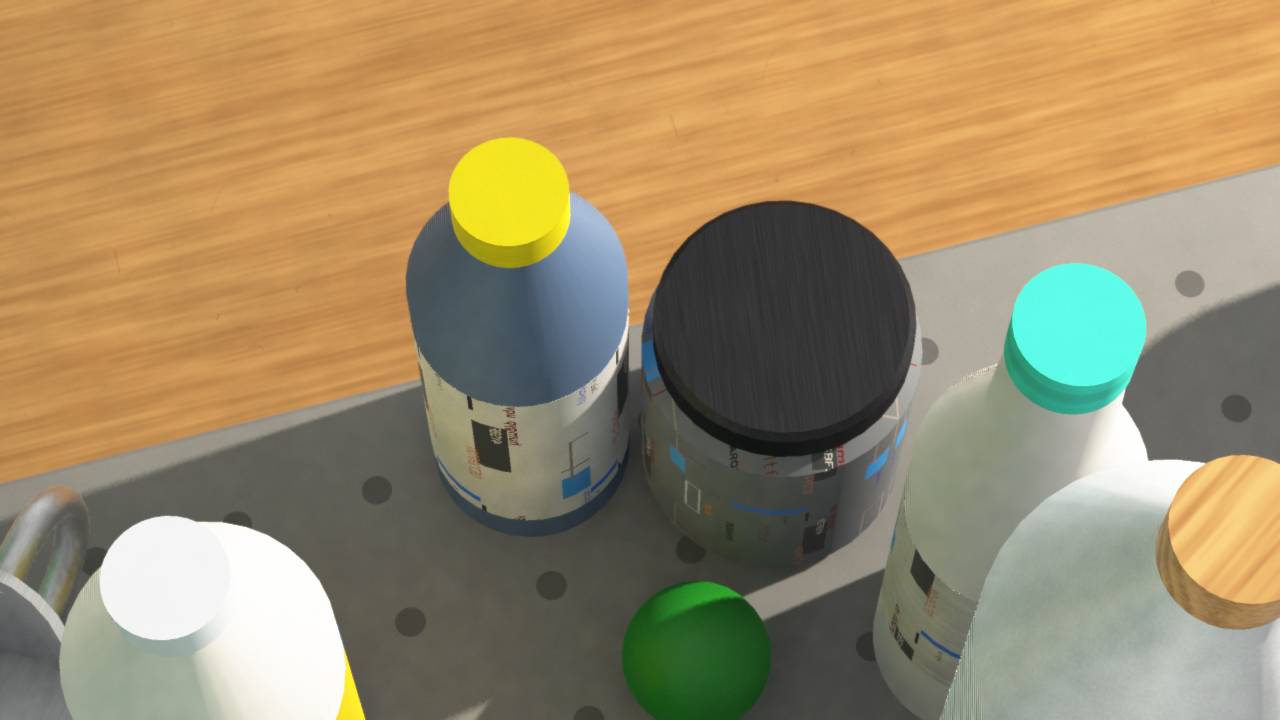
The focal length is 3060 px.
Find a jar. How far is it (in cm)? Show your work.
Pixel: (777, 382)
Edge pixels: (641, 383), (917, 383)
Size in the image = 917 - 641 = 276 px
Physical size: about 7.6 cm
Depth = focal length * physical size / size in the image = 3060 * 7.6 / 276 = 84.3 cm
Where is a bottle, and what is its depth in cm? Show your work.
Pixel: (522, 343)
Edge pixels: (414, 338), (628, 336)
Size in the image = sqrt((628 - 414)^2 + (338 - 336)^2) = 214 px
Physical size: about 5.7 cm
Depth = focal length * physical size / size in the image = 3060 * 5.7 / 214 = 81.5 cm
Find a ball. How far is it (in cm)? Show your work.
Pixel: (696, 653)
Edge pixels: (622, 650), (770, 650)
Size in the image = 770 - 622 = 148 px
Physical size: about 4.2 cm
Depth = focal length * physical size / size in the image = 3060 * 4.2 / 148 = 86.8 cm
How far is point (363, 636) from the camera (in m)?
0.90
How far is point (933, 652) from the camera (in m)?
0.83
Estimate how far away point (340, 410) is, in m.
0.93
